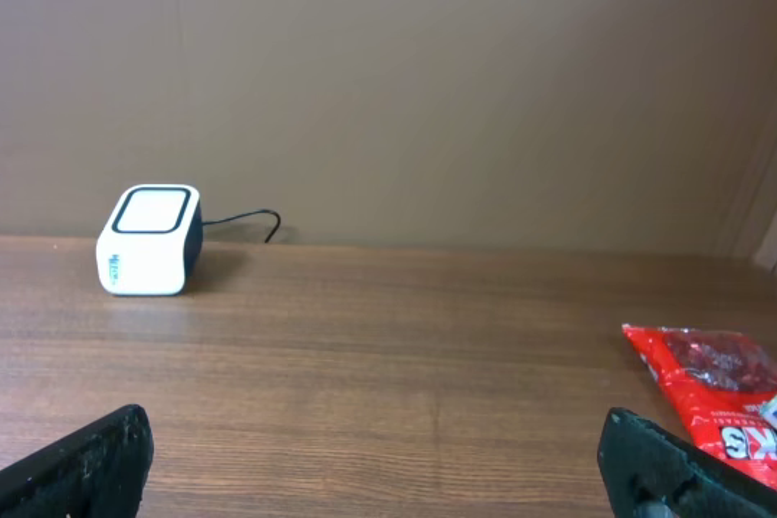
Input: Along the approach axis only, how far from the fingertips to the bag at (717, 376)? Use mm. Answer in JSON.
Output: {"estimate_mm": 223}
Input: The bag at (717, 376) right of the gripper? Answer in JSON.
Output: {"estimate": true}
